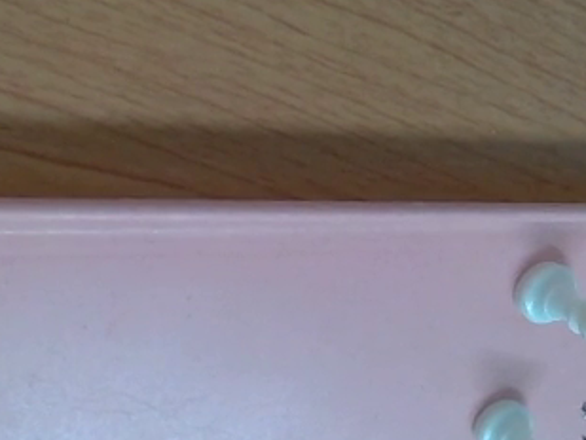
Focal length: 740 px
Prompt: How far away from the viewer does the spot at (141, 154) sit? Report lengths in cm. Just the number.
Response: 14.6

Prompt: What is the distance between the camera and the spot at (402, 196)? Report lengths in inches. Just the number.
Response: 6.8

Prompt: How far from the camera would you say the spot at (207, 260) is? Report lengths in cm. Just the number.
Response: 15.7

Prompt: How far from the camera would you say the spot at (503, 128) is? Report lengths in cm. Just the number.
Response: 17.7

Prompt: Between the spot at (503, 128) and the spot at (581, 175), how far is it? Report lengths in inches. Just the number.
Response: 1.1

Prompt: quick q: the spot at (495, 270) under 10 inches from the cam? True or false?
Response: True

